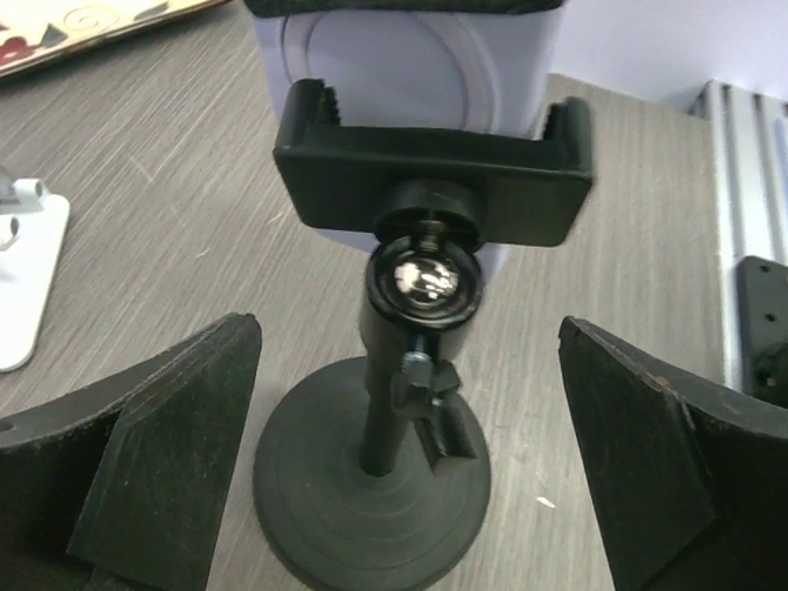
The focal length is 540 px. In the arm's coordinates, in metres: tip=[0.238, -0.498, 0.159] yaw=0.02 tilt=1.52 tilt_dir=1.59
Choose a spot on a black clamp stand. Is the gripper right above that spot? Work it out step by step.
Black clamp stand: at (369, 507)
Where the gripper would land: (409, 329)
Error right in the picture ≈ -0.004 m
Error up in the picture ≈ -0.017 m
Picture right, in the arm's axes = (cos(yaw), sin(yaw)) = (cos(0.02), sin(0.02)) = (1.000, 0.020)
Picture up, in the arm's axes = (-sin(yaw), cos(yaw)) = (-0.020, 1.000)
Move = error right × picture right + error up × picture up = -0.004 × (1.000, 0.020) + (-0.017) × (-0.020, 1.000) = (-0.004, -0.017) m
Goal = tip + move = (0.238, -0.498) + (-0.004, -0.017) = (0.234, -0.515) m
Distance to move = √((-0.004)² + (-0.017)²) = 0.017 m
Lined up (within 0.02 m)? 0.017 < 0.02, so yes
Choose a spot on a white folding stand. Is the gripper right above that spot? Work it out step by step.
White folding stand: at (8, 280)
Where the gripper would land: (409, 329)
Error right in the picture ≈ -0.199 m
Error up in the picture ≈ 0.087 m
Picture right, in the arm's axes = (cos(yaw), sin(yaw)) = (cos(0.02), sin(0.02)) = (1.000, 0.020)
Picture up, in the arm's axes = (-sin(yaw), cos(yaw)) = (-0.020, 1.000)
Move = error right × picture right + error up × picture up = -0.199 × (1.000, 0.020) + 0.087 × (-0.020, 1.000) = (-0.201, 0.083) m
Goal = tip + move = (0.238, -0.498) + (-0.201, 0.083) = (0.037, -0.415) m
Distance to move = √((-0.201)² + 0.083²) = 0.217 m
Lined up (within 0.02 m)? 0.217 ≥ 0.02, so no
